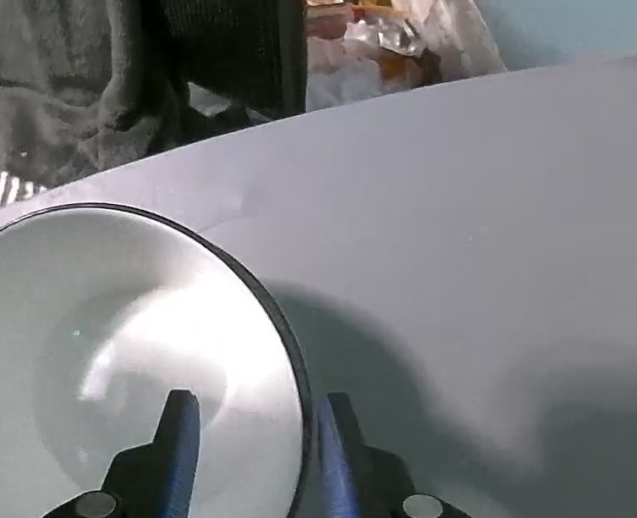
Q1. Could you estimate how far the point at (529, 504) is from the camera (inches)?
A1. 7.9 inches

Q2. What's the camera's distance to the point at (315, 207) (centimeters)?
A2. 21.6 centimeters

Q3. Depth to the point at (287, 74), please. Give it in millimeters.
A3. 278 millimeters

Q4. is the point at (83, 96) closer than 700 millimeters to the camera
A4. yes

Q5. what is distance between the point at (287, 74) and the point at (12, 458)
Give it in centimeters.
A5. 23.2 centimeters

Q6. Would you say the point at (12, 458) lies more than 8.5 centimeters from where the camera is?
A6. yes

